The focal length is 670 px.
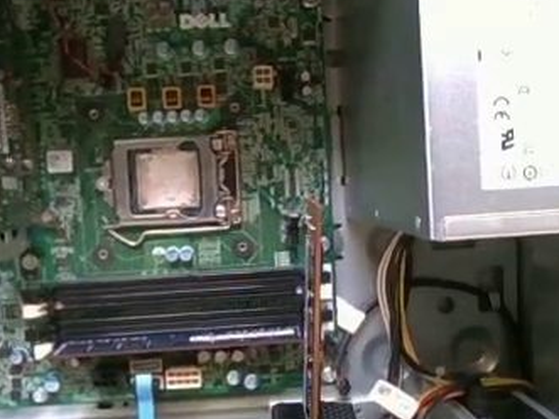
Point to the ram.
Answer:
(311,301)

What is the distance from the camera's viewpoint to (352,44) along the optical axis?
1.101 ft

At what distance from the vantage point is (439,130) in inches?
8.84

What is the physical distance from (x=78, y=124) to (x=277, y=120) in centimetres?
10.6

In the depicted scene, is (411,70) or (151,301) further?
(151,301)

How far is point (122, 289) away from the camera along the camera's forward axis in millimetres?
352

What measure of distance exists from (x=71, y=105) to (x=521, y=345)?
0.284 meters

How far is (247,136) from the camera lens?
0.361 m

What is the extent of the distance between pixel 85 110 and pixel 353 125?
142mm

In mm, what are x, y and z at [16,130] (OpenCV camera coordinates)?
(-126, -38, 315)

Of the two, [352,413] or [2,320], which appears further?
[2,320]

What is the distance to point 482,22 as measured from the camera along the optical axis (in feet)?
0.735

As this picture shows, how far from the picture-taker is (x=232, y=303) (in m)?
0.357

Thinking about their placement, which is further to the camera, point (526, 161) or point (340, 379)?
point (340, 379)

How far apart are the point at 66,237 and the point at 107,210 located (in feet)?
0.086

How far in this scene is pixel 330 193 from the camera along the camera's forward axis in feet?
1.201

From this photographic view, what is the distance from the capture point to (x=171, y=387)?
0.351m

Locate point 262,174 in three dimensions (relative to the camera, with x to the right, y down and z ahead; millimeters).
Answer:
(-9, -19, 363)
